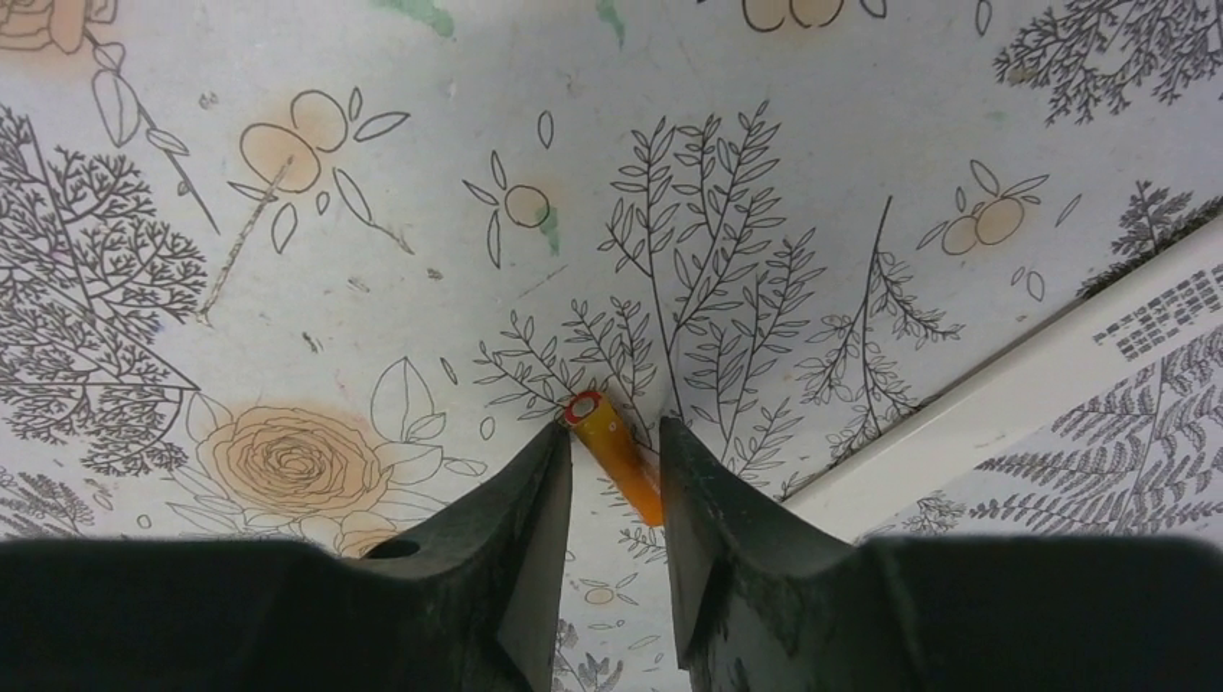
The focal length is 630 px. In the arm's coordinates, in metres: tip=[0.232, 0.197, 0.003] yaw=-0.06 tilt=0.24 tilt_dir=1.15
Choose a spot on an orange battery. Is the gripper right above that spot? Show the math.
Orange battery: pixel (592, 417)
Where the gripper would land: (614, 429)
Error right in the image ≈ -0.005 m
Error up in the image ≈ 0.005 m
Image right, in the arm's axes = (cos(yaw), sin(yaw)) = (cos(-0.06), sin(-0.06)) = (0.998, -0.060)
Image up, in the arm's axes = (-sin(yaw), cos(yaw)) = (0.060, 0.998)
Move = error right · image right + error up · image up = -0.005 · (0.998, -0.060) + 0.005 · (0.060, 0.998) = (-0.005, 0.005) m
Goal = tip + move = (0.232, 0.197) + (-0.005, 0.005) = (0.227, 0.202) m
Distance to move = √((-0.005)² + 0.005²) = 0.007 m
Lined up (within 0.02 m)? 0.007 < 0.02, so yes
